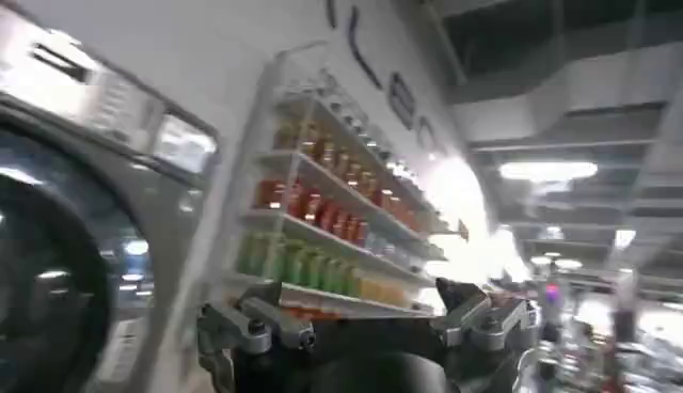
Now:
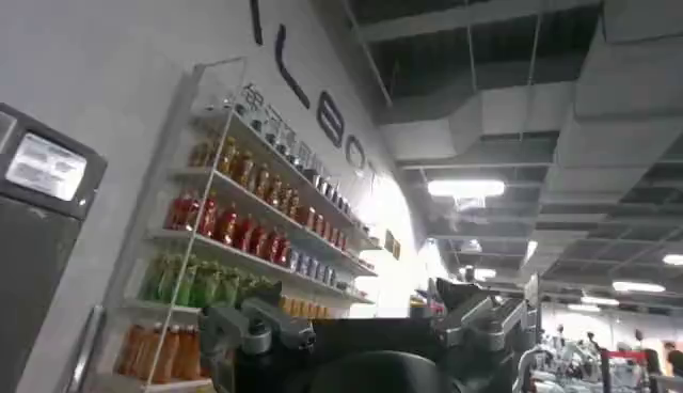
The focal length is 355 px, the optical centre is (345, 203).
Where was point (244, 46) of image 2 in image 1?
[319, 30]
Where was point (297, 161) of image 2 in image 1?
[373, 144]
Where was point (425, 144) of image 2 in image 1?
[502, 124]
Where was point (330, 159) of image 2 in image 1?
[402, 142]
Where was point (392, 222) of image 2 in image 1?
[463, 206]
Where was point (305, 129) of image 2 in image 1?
[378, 111]
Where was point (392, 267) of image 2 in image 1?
[463, 253]
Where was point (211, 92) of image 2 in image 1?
[294, 77]
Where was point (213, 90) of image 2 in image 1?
[296, 75]
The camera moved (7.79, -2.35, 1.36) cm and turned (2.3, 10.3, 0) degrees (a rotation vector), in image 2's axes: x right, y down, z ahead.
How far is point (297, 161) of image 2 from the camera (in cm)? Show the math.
Match in image 1: (373, 144)
Lens distortion: small
Without the rotation = (373, 144) rotated by (-2.3, -10.3, 0) degrees = (309, 158)
Shift in x = 309 - 297 = 12 px
Pixels from centre = 309 - 345 = -36 px
Depth = (focal length * move right - pixels from centre * move ahead) / shift = (355 * 7.79 - (-36) * 1.36) / 12 = (2765.45 - (-48.96)) / 12 = 2814.41 / 12 = 234.5 cm
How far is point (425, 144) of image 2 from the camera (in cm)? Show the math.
Match in image 1: (502, 124)
Lens distortion: small
Without the rotation = (502, 124) rotated by (-2.3, -10.3, 0) degrees = (430, 143)
Shift in x = 430 - 425 = 5 px, too small to triangulate
Estimated depth ~ 501.8 cm
